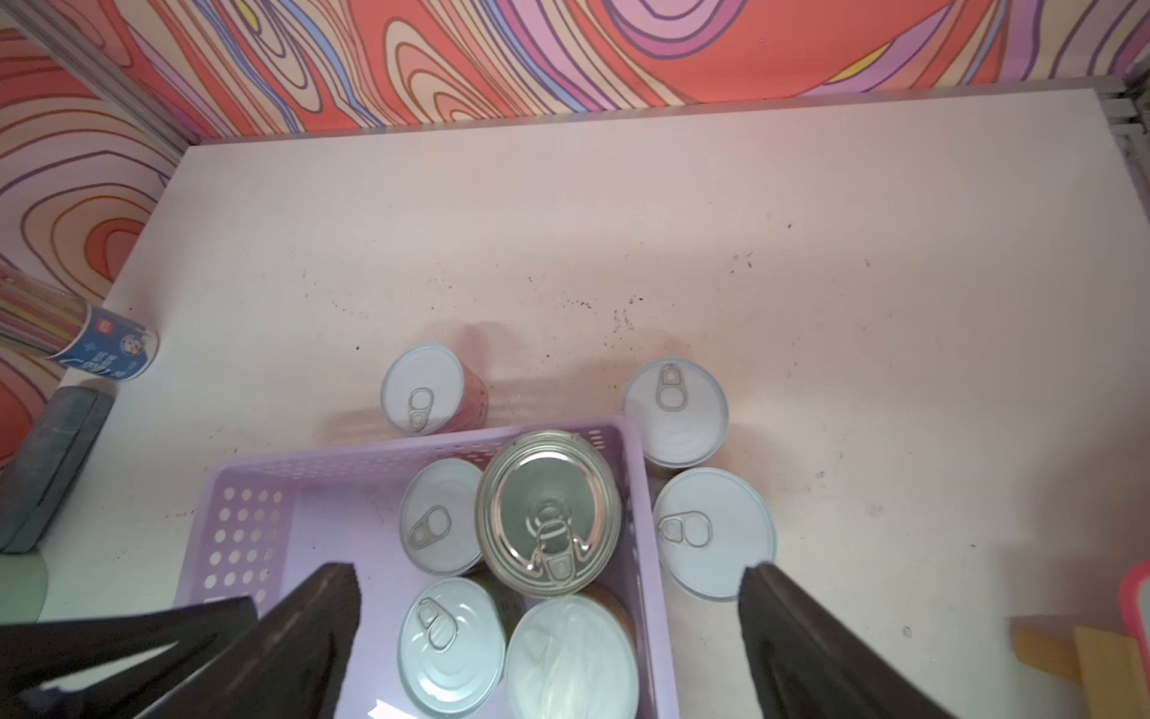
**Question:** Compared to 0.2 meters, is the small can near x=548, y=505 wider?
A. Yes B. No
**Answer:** B.

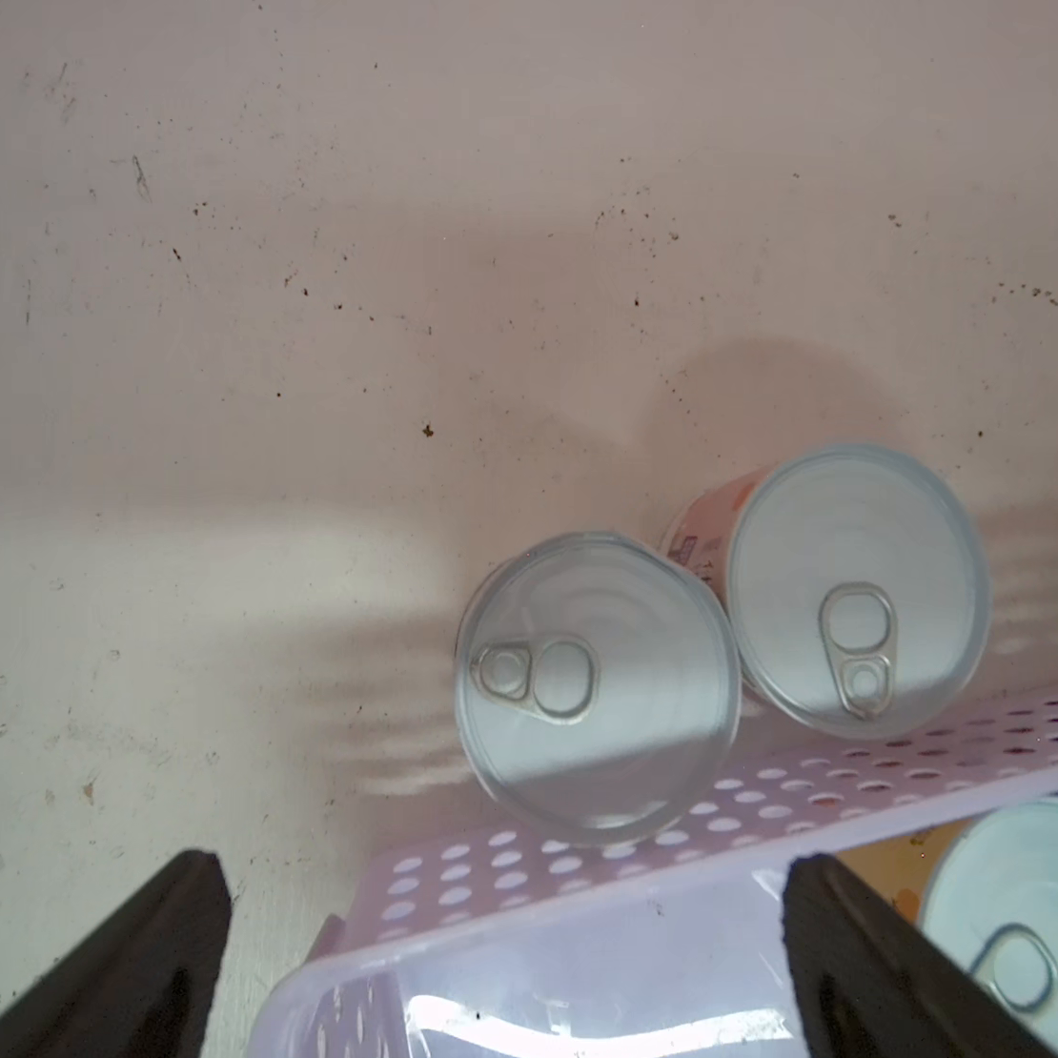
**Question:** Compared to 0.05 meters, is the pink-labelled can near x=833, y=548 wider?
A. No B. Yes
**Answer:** B.

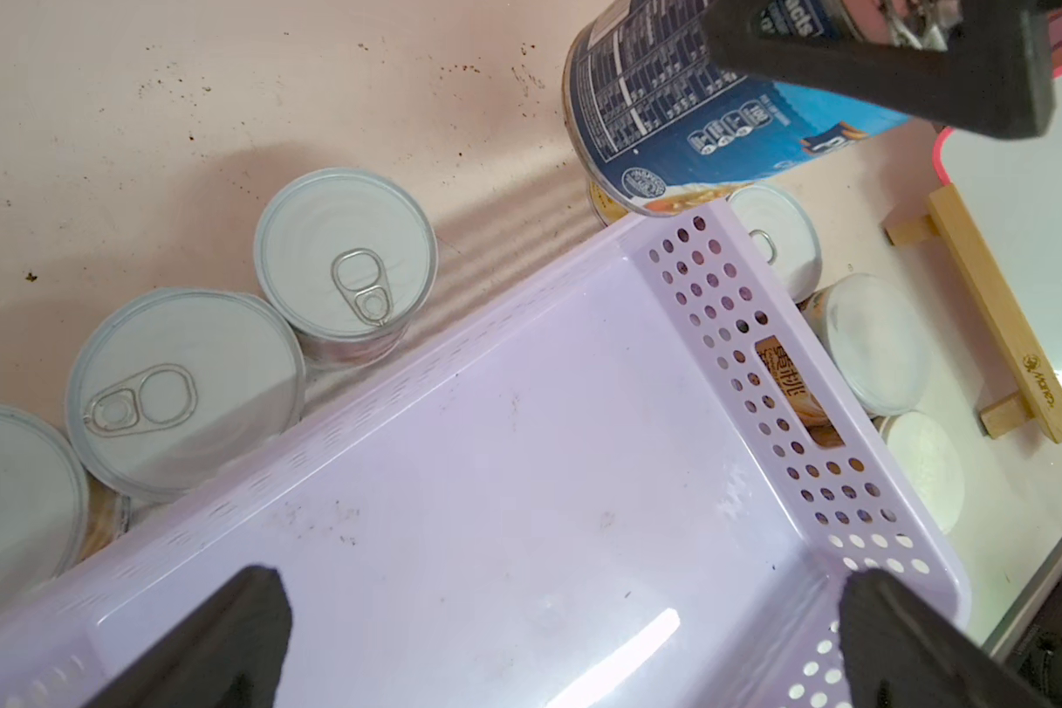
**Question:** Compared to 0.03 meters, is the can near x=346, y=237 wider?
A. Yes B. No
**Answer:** A.

